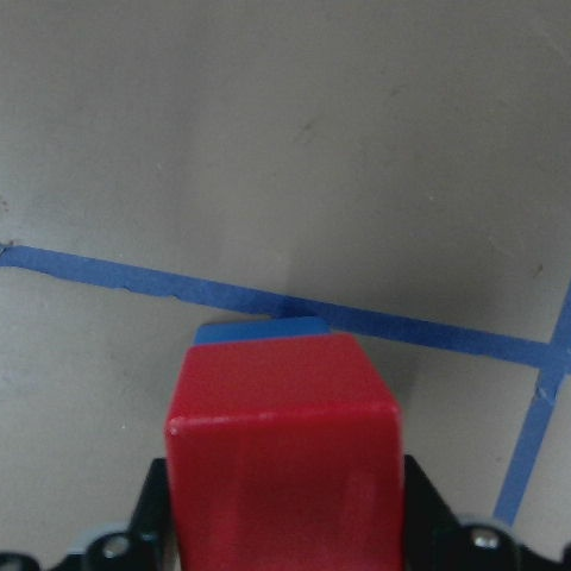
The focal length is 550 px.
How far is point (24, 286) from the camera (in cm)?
20.8
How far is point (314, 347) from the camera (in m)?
0.16
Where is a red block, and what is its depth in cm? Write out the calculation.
Pixel: (283, 440)
Edges: (168, 452), (401, 452)
Size in the image = 401 - 168 = 233 px
Physical size: about 5.3 cm
Depth = focal length * physical size / size in the image = 550 * 5.3 / 233 = 12.5 cm
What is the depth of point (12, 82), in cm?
19.2
